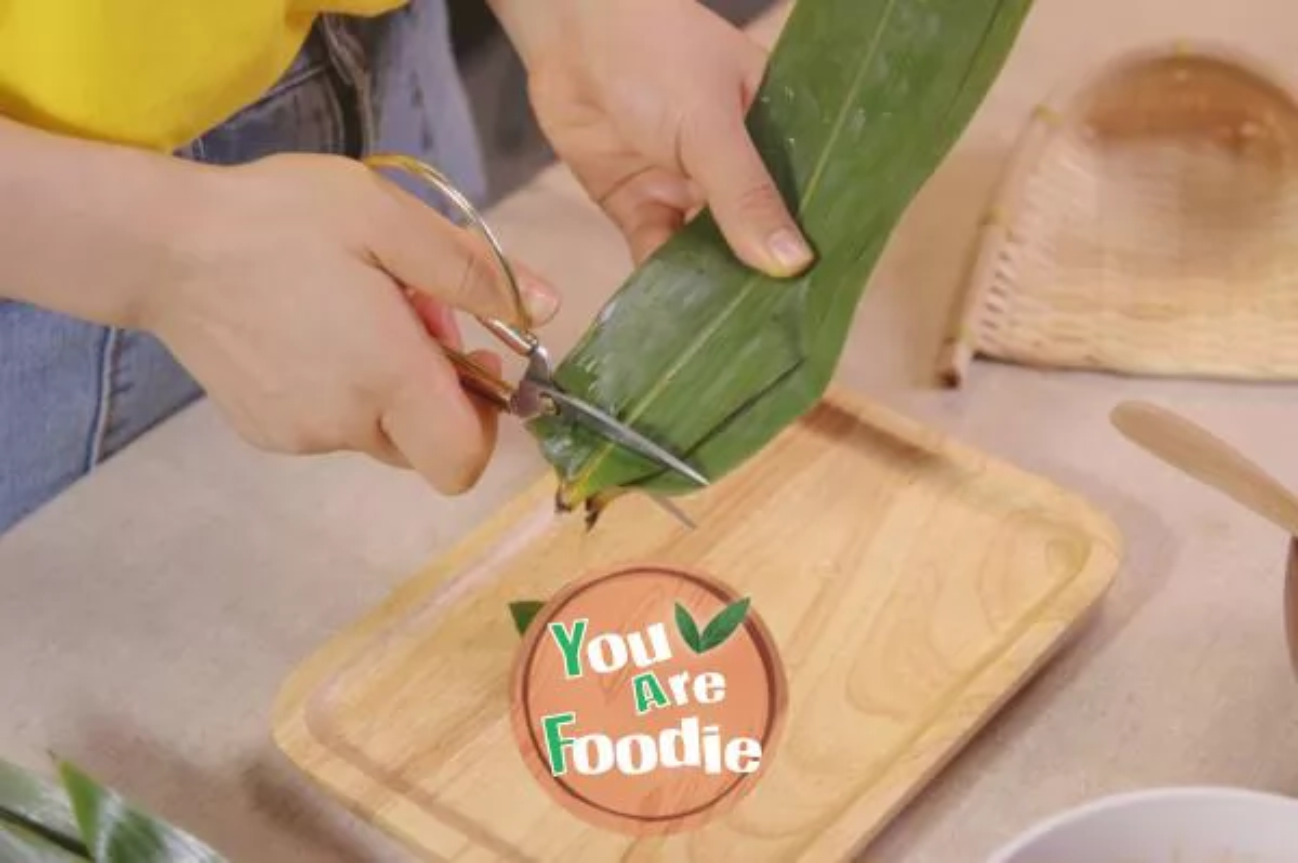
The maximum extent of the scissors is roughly 5 in.
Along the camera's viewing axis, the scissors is 28 in out.
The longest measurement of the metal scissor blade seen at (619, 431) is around 2 in.
